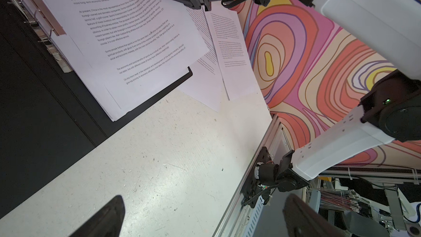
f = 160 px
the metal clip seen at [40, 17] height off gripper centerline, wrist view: Up 10.0 centimetres.
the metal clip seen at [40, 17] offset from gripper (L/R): Left 22.1 centimetres.
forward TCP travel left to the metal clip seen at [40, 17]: 19.5 centimetres.
